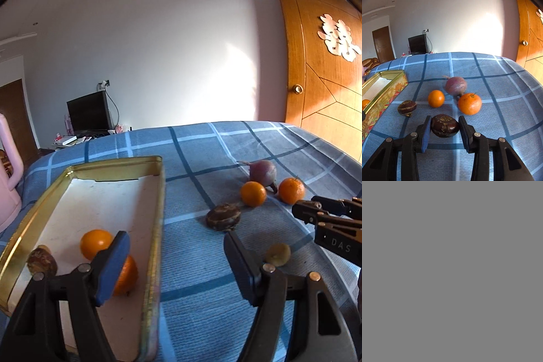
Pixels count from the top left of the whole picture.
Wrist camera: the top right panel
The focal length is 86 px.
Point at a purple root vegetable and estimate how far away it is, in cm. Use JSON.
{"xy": [456, 86], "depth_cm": 18.9}
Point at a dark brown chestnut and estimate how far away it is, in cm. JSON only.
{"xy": [445, 126], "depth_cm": 10.1}
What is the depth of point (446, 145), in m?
0.12
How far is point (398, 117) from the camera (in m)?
0.17
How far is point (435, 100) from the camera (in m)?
0.18
